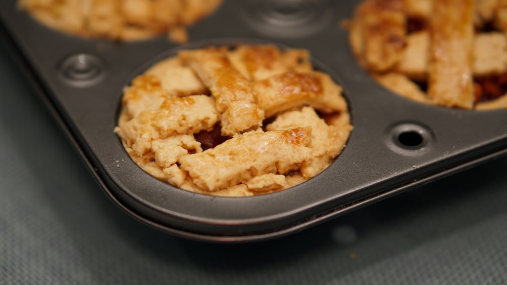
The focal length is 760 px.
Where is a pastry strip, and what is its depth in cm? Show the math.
Location: (249, 157)
Edge pixels: (182, 169), (309, 143)
Span in pixels = sqrt((309 - 182)^2 + (169 - 143)^2) = 130 px
Actual span ≈ 3.8 cm
Distance = focal length * actual span / span in pixels = 760 * 3.8 / 130 = 22.2 cm
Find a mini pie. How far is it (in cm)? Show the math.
Location: (234, 120)
Edge pixels: (119, 122), (348, 118)
Span in pixels = sqrt((348 - 119)^2 + (122 - 118)^2) = 229 px
Actual span ≈ 7.2 cm
Distance = focal length * actual span / span in pixels = 760 * 7.2 / 229 = 23.9 cm
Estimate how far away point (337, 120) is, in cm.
25.1
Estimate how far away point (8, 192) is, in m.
0.266
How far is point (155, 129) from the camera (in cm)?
23.2
